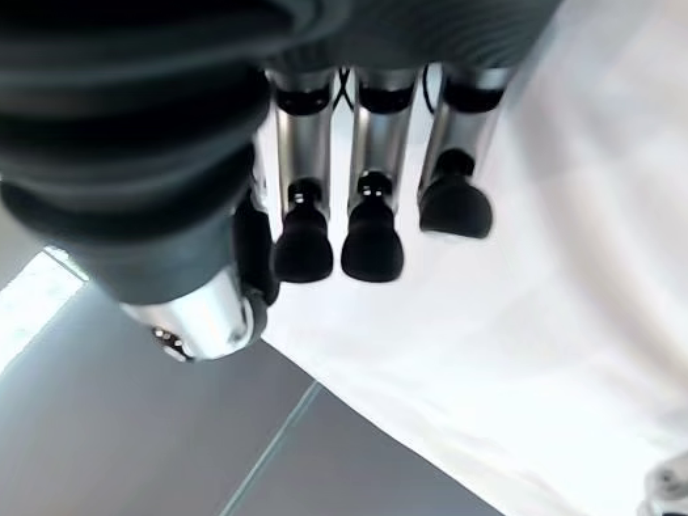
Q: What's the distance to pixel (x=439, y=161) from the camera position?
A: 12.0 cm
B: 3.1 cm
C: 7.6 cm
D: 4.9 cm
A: A
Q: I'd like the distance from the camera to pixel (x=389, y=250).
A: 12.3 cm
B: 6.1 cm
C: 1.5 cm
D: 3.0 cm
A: A
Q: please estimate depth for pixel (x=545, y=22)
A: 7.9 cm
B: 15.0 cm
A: A
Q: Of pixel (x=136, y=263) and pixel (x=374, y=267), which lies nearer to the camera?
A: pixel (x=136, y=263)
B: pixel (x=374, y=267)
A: A
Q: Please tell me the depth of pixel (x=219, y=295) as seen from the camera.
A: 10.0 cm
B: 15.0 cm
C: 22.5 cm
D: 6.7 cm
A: A
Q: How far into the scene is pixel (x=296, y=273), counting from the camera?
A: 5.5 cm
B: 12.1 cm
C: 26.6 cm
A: B
